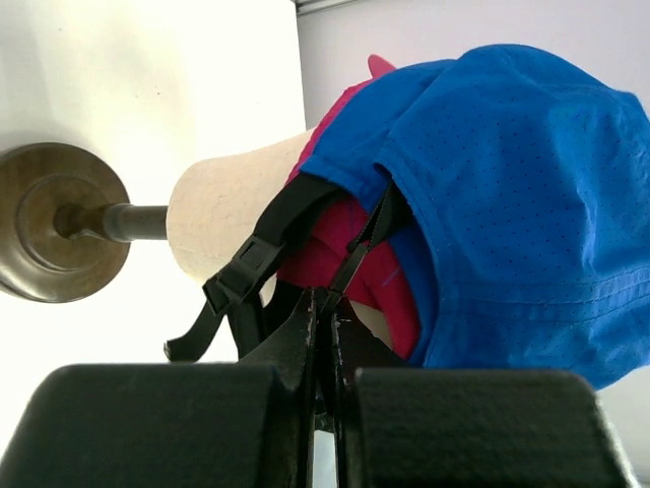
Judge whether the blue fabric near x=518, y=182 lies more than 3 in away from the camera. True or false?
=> true
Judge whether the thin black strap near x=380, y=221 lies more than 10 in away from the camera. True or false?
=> false
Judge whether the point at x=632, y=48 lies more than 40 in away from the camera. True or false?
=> false
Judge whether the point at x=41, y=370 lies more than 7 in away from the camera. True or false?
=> true
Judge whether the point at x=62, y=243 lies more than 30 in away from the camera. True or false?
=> false
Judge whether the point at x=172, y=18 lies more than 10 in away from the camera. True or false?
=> true
